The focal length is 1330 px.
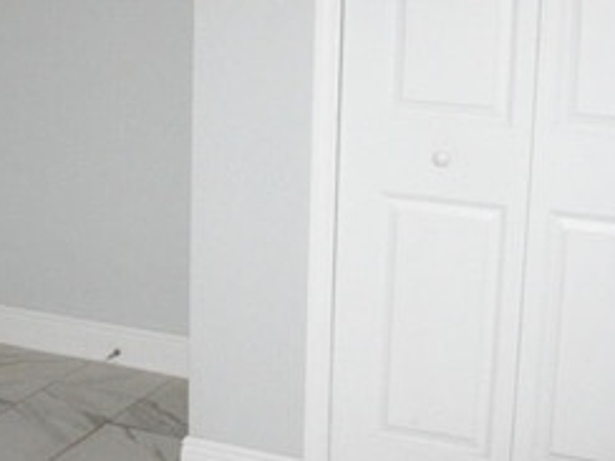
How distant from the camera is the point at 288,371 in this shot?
327 centimetres

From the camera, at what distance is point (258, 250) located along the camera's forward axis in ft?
10.6

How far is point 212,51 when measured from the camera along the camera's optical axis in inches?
124

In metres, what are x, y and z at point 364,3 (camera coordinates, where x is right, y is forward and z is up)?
(0.13, 3.00, 0.51)

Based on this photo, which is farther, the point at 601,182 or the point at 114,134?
the point at 114,134

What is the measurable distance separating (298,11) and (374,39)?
0.19 meters

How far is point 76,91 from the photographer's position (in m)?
4.08

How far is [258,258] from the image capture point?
3233 millimetres

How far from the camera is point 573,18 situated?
2856 millimetres

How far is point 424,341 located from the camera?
3.14m

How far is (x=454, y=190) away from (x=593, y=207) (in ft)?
1.00

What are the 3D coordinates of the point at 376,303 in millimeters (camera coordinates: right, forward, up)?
(161, 3157, -170)

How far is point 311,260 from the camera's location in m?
3.17

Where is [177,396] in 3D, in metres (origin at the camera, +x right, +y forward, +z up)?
(-0.39, 4.01, -0.50)

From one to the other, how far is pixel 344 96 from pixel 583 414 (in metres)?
0.89

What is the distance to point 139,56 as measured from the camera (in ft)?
13.1

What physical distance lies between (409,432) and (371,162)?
2.14ft

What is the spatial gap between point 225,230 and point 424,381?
59cm

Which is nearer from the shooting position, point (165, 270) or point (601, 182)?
point (601, 182)

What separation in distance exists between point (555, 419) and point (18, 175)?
1.97 m
